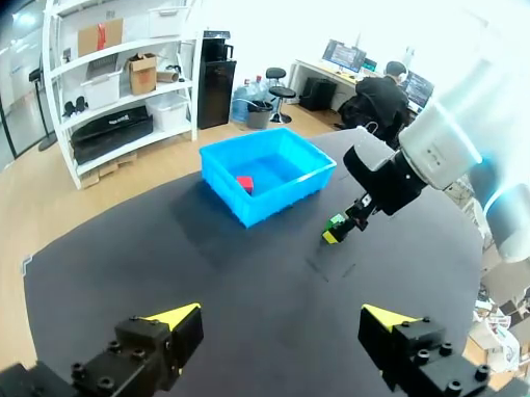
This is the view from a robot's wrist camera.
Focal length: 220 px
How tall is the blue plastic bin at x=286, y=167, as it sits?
7.4 centimetres

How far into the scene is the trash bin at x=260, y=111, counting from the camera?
190.3 centimetres

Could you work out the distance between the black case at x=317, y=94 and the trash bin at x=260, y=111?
114.4 centimetres

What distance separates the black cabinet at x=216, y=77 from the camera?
153.1 centimetres

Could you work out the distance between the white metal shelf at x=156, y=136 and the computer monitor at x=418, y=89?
279.3 centimetres

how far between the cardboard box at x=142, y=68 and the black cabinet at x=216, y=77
77.6 centimetres

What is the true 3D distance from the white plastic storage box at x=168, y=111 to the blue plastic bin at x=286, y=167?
148.6 centimetres

